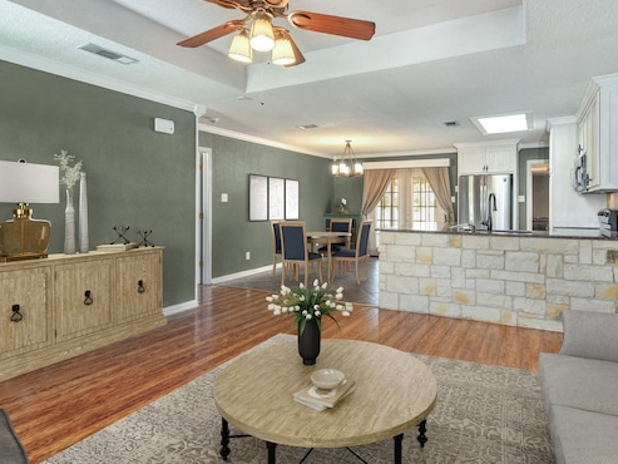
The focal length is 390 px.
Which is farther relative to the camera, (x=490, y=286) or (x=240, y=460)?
(x=490, y=286)

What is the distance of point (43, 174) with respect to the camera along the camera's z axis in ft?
9.48

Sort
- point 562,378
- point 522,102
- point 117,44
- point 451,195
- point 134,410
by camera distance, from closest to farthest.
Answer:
point 562,378 < point 134,410 < point 117,44 < point 522,102 < point 451,195

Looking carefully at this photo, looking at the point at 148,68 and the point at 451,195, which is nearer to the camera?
the point at 148,68

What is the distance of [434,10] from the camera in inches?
110

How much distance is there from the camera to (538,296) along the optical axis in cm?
371

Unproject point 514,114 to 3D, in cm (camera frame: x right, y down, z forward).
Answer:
(263, -150, 481)

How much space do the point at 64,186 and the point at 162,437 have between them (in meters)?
2.46

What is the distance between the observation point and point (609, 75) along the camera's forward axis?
331 cm

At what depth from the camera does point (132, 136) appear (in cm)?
408

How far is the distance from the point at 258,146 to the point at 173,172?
8.74 ft

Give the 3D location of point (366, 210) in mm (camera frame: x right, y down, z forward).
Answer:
(1339, -508, 8933)

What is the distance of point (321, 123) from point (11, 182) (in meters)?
3.74

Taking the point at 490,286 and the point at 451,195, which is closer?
the point at 490,286

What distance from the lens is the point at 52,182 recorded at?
2.96m

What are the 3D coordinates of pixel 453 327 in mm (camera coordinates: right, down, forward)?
(1422, 939, 3798)

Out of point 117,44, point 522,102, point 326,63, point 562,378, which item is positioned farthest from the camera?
point 522,102

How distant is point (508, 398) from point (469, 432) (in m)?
0.50

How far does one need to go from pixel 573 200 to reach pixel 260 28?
4.73 metres

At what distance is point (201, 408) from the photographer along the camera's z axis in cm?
235

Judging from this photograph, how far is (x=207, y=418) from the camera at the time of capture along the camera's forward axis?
7.34 ft

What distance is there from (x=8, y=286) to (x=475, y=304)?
399 cm

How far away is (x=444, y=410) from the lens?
2217 mm
